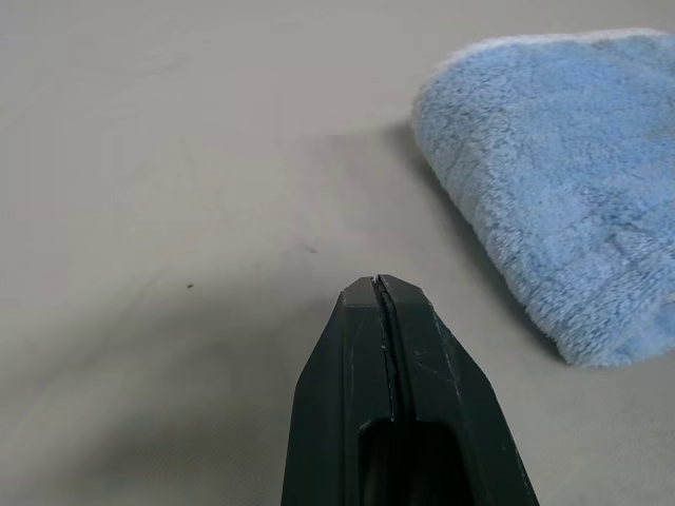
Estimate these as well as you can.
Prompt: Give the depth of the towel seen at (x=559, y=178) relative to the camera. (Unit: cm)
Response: around 12.2 cm

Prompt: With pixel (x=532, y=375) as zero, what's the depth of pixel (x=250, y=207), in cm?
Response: around 4.3 cm

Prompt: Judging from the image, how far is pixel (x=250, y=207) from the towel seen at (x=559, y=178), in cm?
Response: around 10.4 cm

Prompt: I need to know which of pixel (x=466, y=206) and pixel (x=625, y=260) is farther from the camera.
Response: pixel (x=466, y=206)

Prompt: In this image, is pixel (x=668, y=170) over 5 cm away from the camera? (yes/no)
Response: yes

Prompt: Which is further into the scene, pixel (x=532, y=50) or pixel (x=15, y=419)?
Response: pixel (x=532, y=50)

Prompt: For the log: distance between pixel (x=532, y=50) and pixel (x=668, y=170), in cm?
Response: around 5.8 cm

